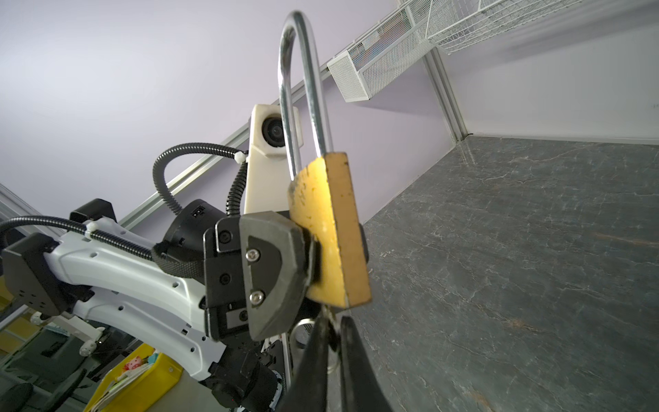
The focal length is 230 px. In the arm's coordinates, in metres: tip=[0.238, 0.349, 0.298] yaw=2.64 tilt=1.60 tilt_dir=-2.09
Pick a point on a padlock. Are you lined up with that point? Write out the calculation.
Padlock: at (327, 228)
Going straight down, the gripper lands at: (330, 330)
Error right in the image ≈ 0.025 m
Error up in the image ≈ -0.001 m
Image right, in the arm's axes = (cos(yaw), sin(yaw)) = (cos(2.64), sin(2.64)) = (-0.877, 0.481)
Image up, in the arm's axes = (-sin(yaw), cos(yaw)) = (-0.481, -0.877)
Move = error right × image right + error up × image up = 0.025 × (-0.877, 0.481) + (-0.001) × (-0.481, -0.877) = (-0.021, 0.013) m
Goal = tip + move = (0.238, 0.349) + (-0.021, 0.013) = (0.217, 0.362) m
Length of the move = √((-0.021)² + 0.013²) = 0.025 m
Lined up (within 0.02 m)? 0.025 ≥ 0.02, so no
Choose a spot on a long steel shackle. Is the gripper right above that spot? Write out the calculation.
Long steel shackle: at (317, 96)
Going straight down, the gripper lands at: (330, 330)
Error right in the image ≈ 0.041 m (measured parallel to the ground, though from here the point appears left of the landing spot)
Error up in the image ≈ 0.027 m
Image right, in the arm's axes = (cos(yaw), sin(yaw)) = (cos(2.64), sin(2.64)) = (-0.877, 0.481)
Image up, in the arm's axes = (-sin(yaw), cos(yaw)) = (-0.481, -0.877)
Move = error right × image right + error up × image up = 0.041 × (-0.877, 0.481) + 0.027 × (-0.481, -0.877) = (-0.049, -0.004) m
Goal = tip + move = (0.238, 0.349) + (-0.049, -0.004) = (0.189, 0.345) m
Length of the move = √((-0.049)² + (-0.004)²) = 0.049 m
Lined up (within 0.02 m)? 0.049 ≥ 0.02, so no
